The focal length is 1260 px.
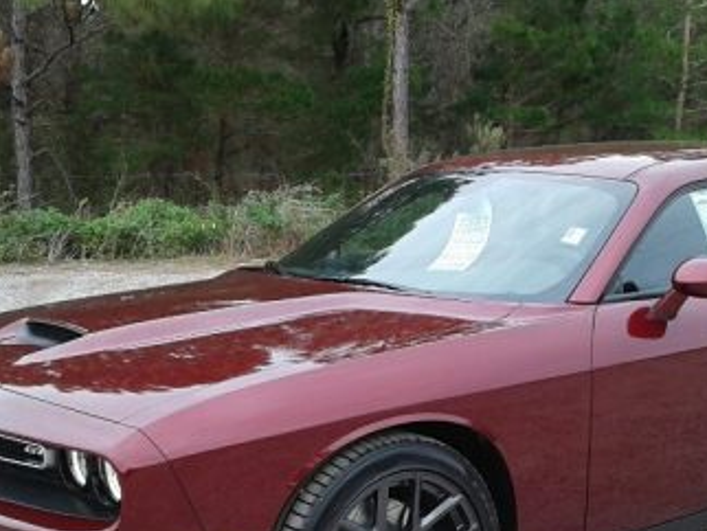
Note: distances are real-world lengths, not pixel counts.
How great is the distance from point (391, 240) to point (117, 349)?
1.23 m

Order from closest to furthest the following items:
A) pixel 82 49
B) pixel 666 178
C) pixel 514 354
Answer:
pixel 514 354 < pixel 666 178 < pixel 82 49

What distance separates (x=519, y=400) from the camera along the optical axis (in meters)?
3.45

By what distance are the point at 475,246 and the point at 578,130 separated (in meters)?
19.4

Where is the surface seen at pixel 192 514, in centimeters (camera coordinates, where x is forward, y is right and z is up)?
(293, -37, -58)

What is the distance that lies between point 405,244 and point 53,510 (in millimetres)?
1664

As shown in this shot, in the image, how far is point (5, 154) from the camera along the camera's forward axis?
25076mm

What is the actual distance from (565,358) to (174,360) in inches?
43.2

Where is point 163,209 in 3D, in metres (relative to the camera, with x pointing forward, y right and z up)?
(13.51, -1.99, 0.59)

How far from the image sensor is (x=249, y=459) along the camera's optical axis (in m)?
3.00

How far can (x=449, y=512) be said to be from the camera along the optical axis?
10.9 feet

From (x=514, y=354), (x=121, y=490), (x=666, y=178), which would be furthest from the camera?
(x=666, y=178)

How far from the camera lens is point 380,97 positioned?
2227 cm

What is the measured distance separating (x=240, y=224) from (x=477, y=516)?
32.5ft

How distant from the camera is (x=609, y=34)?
22201 mm

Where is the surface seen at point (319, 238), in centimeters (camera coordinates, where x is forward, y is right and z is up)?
(471, -12, 10)

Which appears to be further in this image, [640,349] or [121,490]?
[640,349]

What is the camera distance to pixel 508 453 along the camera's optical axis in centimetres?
343

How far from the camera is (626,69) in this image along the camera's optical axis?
22.8 metres

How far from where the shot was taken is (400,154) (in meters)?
16.1

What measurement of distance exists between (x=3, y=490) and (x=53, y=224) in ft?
33.1

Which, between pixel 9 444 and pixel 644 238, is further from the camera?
pixel 644 238

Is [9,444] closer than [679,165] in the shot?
Yes
